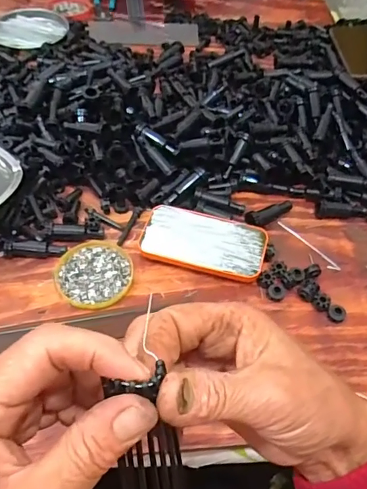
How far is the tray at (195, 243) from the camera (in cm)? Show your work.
Edge pixels: (144, 228), (264, 257)
Physical size ≈ 14.7 cm
Apparent size = √((264 - 144)² + (257 - 228)²) = 123 px
Focal length ≈ 460 px
Distance = focal length · physical size / apparent size = 460 · 14.7 / 123 = 55.0 cm
